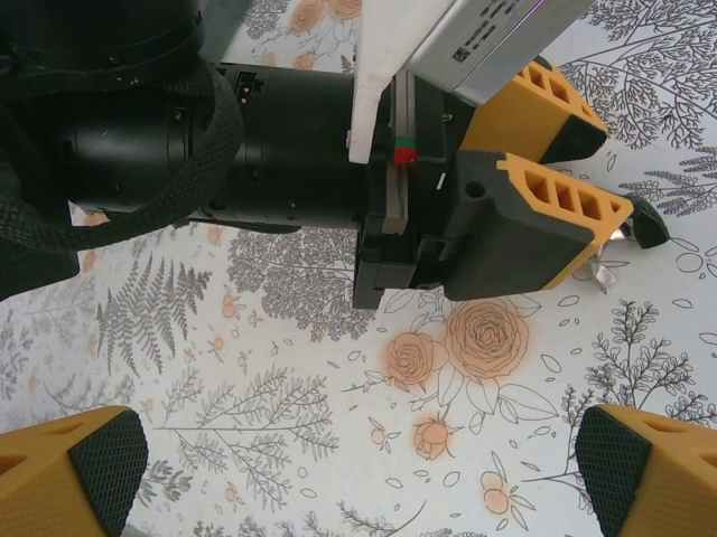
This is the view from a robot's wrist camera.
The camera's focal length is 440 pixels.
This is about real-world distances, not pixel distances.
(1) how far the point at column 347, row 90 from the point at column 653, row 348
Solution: About 5.9 in
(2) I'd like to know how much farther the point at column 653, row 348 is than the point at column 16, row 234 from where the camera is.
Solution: About 2.3 in
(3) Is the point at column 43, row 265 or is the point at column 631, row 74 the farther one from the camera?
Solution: The point at column 631, row 74
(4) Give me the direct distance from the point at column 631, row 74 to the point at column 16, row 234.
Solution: About 9.2 in
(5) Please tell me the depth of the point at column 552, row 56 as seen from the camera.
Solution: About 8.3 in
